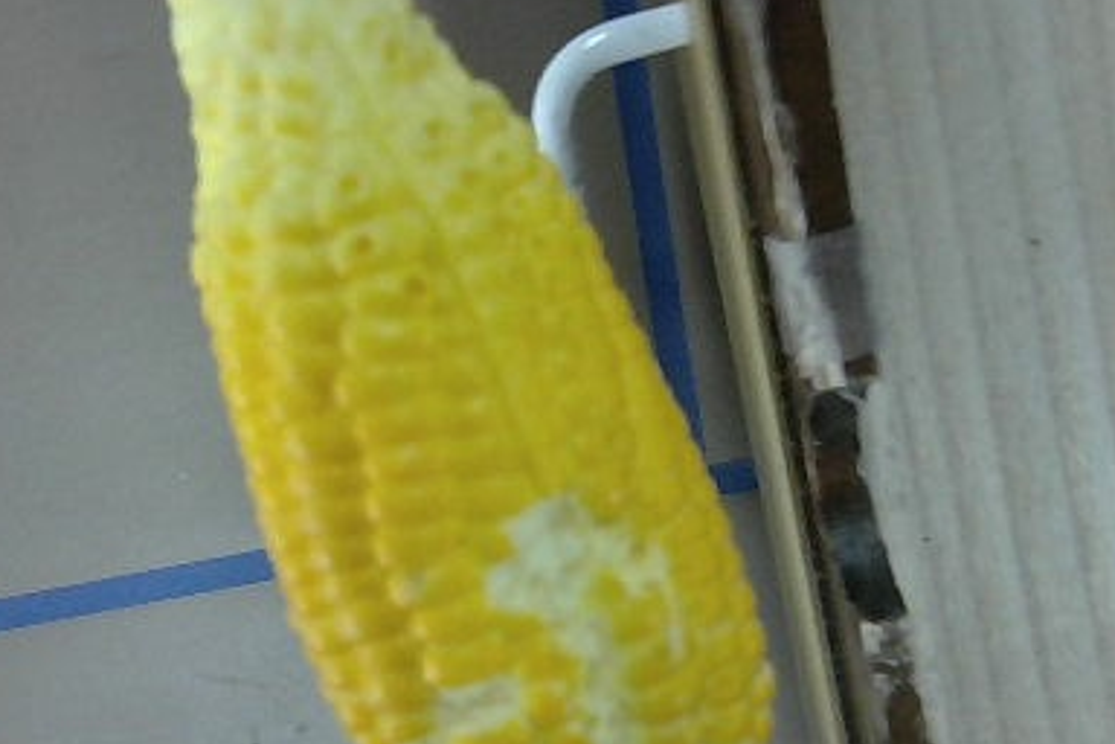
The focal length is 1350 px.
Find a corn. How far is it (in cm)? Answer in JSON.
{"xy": [477, 571], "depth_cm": 11.9}
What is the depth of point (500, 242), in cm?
12.4
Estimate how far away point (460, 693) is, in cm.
12.1
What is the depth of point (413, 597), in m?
0.12
